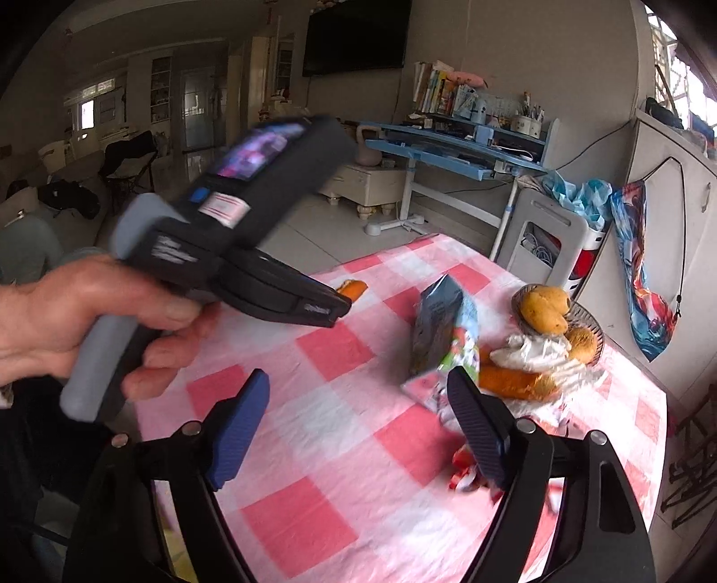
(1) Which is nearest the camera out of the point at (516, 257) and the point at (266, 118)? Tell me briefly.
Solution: Going with the point at (516, 257).
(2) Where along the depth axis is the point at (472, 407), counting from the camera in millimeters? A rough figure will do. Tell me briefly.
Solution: Estimated at 88 millimeters.
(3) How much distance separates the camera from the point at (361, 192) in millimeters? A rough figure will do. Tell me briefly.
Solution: 1474 millimeters from the camera.
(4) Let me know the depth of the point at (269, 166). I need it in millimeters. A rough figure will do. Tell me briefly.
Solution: The camera is 101 millimeters from the point at (269, 166).
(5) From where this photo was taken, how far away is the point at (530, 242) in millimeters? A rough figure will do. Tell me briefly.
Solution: Estimated at 1002 millimeters.
